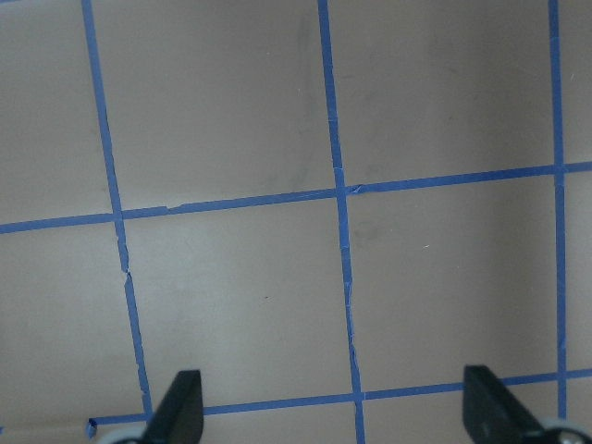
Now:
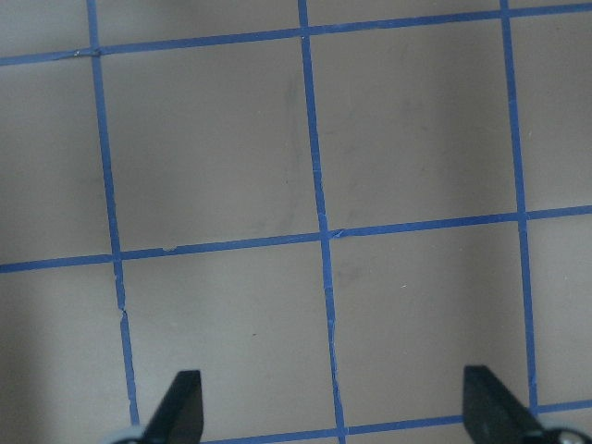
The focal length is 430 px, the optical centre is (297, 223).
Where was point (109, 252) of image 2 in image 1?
[110, 211]
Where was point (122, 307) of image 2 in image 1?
[126, 269]
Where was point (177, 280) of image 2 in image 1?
[183, 240]
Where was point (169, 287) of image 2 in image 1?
[175, 247]
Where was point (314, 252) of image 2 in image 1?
[330, 209]
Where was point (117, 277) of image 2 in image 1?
[119, 237]
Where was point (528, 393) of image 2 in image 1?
[556, 359]
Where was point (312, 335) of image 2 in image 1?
[327, 298]
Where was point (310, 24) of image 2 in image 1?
out of view
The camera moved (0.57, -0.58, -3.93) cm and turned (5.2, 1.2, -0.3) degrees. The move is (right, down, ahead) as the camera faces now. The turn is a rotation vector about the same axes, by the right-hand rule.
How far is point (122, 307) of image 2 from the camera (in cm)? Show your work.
Same point in image 1: (126, 269)
Lens distortion: small
With the camera's turn undone = (126, 269) rotated by (-5.2, -1.2, 0.3) degrees = (113, 309)
Disparity in x = 113 − 122 = -9 px, too small to triangulate
Estimated depth ≈ 50.5 cm
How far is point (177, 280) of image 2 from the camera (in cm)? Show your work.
Same point in image 1: (183, 240)
Lens distortion: small
With the camera's turn undone = (183, 240) rotated by (-5.2, -1.2, 0.3) degrees = (172, 279)
Disparity in x = 172 − 177 = -5 px, too small to triangulate
Estimated depth ≈ 50.5 cm
